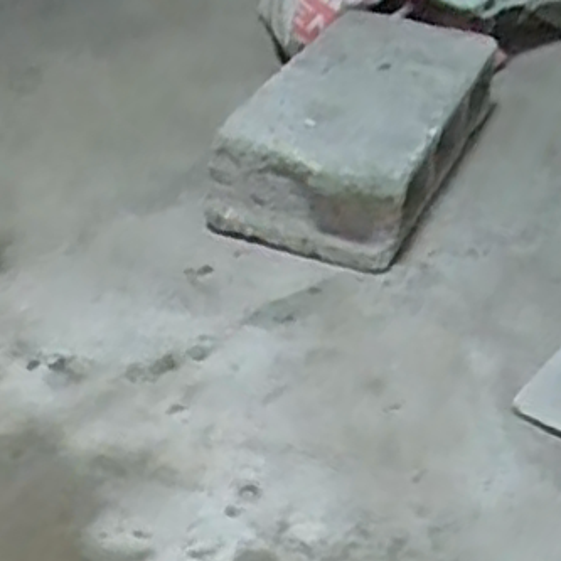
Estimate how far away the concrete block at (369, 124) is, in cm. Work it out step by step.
Endpoints: (377, 12), (311, 258)
Real span: about 27.7 cm
Span in pixels = sqrt((377 - 311)^2 + (258 - 12)^2) = 255 px
Focal length: about 1020 px
Depth = focal length * real span / span in pixels = 1020 * 27.7 / 255 = 110.8 cm
